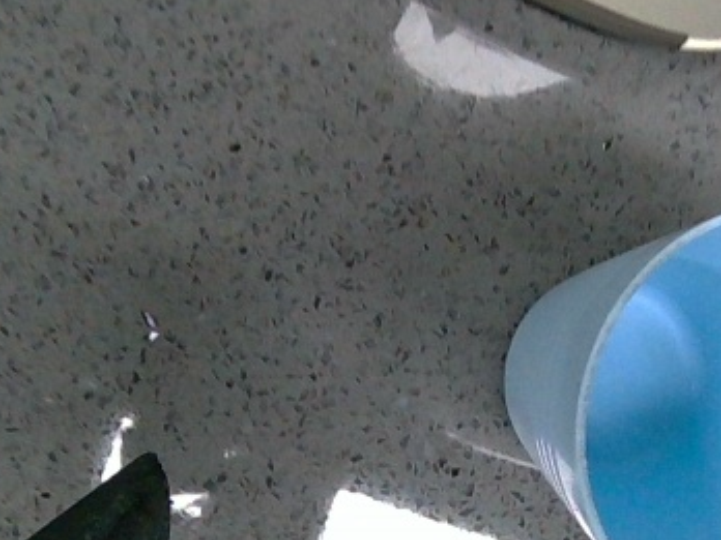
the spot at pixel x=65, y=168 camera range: 20 cm.
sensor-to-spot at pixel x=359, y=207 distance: 21 cm.
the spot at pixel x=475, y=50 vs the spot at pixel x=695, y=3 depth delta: 3 cm.
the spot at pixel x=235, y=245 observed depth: 21 cm.
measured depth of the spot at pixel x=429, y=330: 21 cm.
